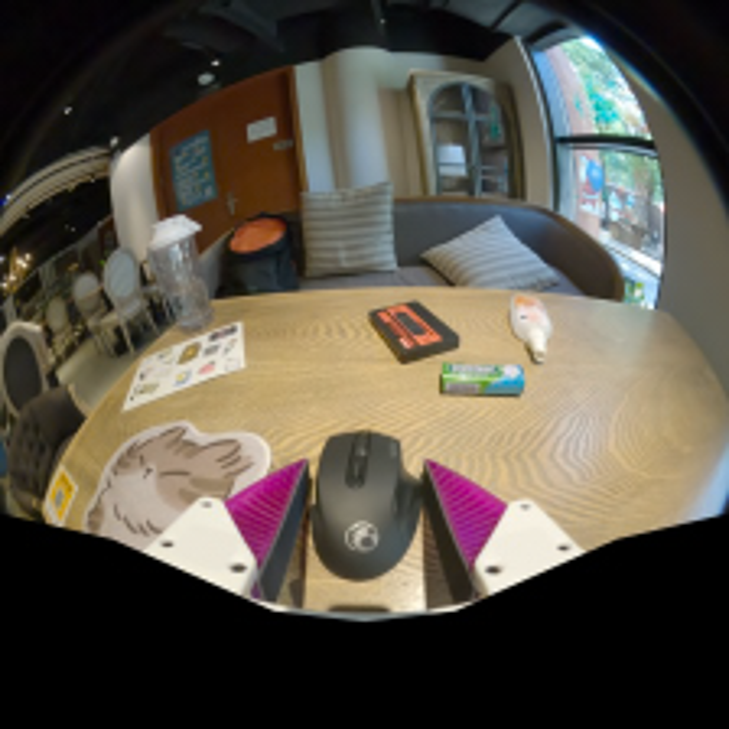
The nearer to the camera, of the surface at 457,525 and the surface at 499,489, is the surface at 457,525.
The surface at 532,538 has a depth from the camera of seventy-two millimetres.
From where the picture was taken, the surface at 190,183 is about two thousand two hundred thirty-four millimetres away.
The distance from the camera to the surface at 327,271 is one thousand two hundred thirty-eight millimetres.
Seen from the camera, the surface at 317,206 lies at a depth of one thousand one hundred forty-nine millimetres.
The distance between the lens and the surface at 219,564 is sixty-two millimetres.
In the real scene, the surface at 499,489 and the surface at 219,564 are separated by one hundred ninety-five millimetres, point to point.
